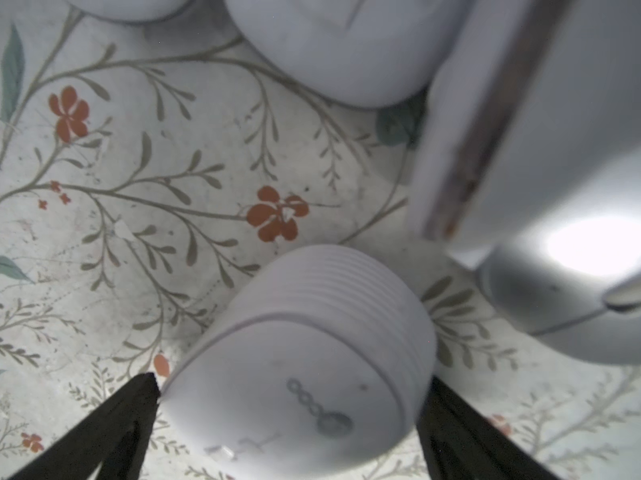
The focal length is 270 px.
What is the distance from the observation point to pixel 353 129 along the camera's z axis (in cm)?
7.8

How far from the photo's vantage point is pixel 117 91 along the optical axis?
0.077 meters

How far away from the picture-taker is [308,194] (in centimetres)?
8.4

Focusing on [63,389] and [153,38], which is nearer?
[153,38]

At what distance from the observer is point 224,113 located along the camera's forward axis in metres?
0.078

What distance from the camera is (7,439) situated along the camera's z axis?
5.08 inches

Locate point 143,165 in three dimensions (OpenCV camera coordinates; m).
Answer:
(-0.060, -0.023, 0.083)

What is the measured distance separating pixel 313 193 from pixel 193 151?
40 mm

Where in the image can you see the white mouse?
(297, 375)

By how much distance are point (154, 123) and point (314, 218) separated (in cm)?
5.8

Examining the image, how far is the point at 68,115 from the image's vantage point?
3.13 inches

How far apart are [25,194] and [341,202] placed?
118 millimetres

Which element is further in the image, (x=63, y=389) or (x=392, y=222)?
(x=63, y=389)

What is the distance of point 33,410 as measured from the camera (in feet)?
0.396

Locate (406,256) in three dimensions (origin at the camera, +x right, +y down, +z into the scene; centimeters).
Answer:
(2.6, 0.5, 8.9)

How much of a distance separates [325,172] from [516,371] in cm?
8.8

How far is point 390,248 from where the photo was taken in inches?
3.47
